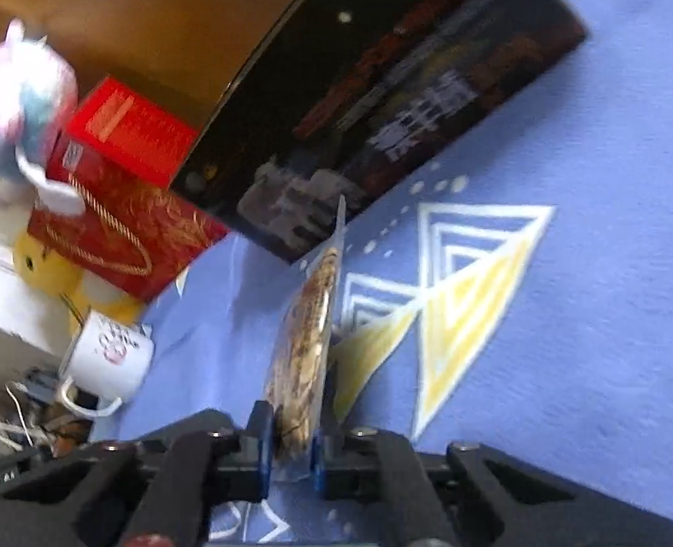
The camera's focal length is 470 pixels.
Input: Tell me the distance from the viewpoint to the plush toy at (18, 100). Measure in cm. Answer in a sentence.
Output: The distance between the lens and the plush toy at (18, 100) is 34.8 cm.
Input: Please report the distance between the lens and the point at (9, 130). Measure in cm. Tell me briefly.
Output: The scene depth at the point at (9, 130) is 34.4 cm.
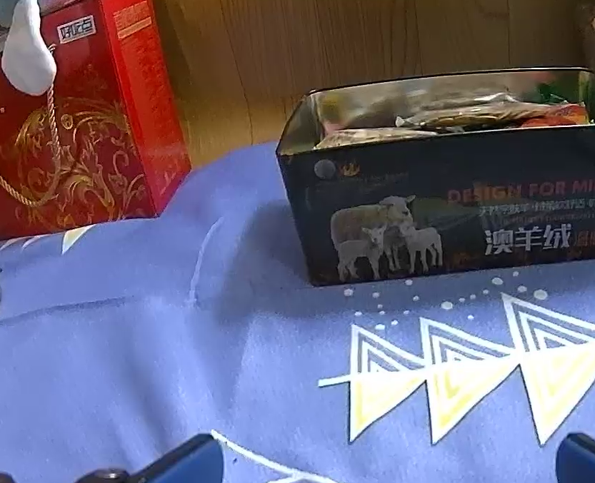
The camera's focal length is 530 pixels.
Input: Tell me the distance from the viewpoint to the point at (9, 394). Measure in cm. Answer in a sentence.
Output: The distance between the lens and the point at (9, 394) is 28.8 cm.
Input: Please report the distance between the lens and the tablecloth at (96, 366). Measure in cm. Tell me briefly.
Output: The scene depth at the tablecloth at (96, 366) is 28.7 cm.
